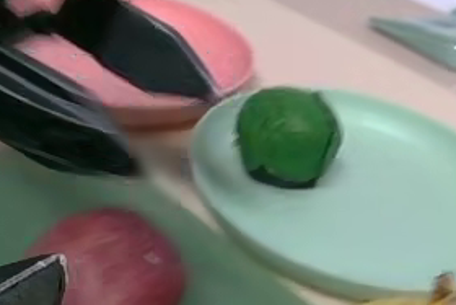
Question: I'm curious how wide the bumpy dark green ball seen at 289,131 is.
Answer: 5.9 centimeters

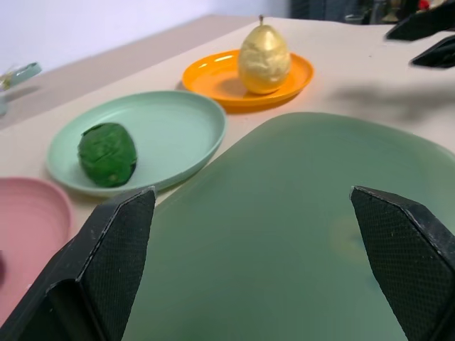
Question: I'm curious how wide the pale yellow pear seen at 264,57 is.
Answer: 7.2 centimeters

